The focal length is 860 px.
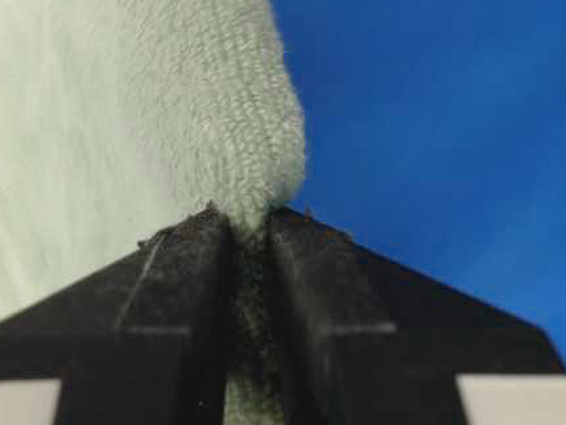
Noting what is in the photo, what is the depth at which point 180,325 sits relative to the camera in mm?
91

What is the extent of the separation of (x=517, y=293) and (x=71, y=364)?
340 mm

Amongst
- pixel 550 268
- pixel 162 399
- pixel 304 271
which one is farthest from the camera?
pixel 550 268

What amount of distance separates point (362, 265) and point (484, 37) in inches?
12.73

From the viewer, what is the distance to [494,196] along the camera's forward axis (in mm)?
405

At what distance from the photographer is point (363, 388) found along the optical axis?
81 millimetres

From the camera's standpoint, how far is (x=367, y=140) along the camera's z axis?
41.0 centimetres

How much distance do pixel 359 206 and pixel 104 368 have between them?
1.078ft

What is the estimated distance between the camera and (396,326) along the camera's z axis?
0.093 meters

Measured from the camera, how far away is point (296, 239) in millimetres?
126

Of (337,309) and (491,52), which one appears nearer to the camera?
(337,309)

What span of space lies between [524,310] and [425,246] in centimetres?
5.2

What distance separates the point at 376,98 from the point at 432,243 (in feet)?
0.241

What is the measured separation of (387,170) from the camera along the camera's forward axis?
40.7 centimetres

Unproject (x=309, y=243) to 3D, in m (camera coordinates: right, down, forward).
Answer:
(0.004, 0.004, 0.125)

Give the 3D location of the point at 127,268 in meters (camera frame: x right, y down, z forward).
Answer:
(-0.020, 0.007, 0.111)

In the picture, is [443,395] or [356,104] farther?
[356,104]

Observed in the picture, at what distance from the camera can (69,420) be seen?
0.077 m

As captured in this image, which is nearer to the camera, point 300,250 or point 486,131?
point 300,250

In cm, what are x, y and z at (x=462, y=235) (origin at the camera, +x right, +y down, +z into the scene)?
(8.3, 1.1, 40.1)

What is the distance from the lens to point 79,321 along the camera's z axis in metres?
0.092

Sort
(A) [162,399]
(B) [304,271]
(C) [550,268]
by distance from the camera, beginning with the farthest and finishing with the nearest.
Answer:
(C) [550,268] > (B) [304,271] > (A) [162,399]
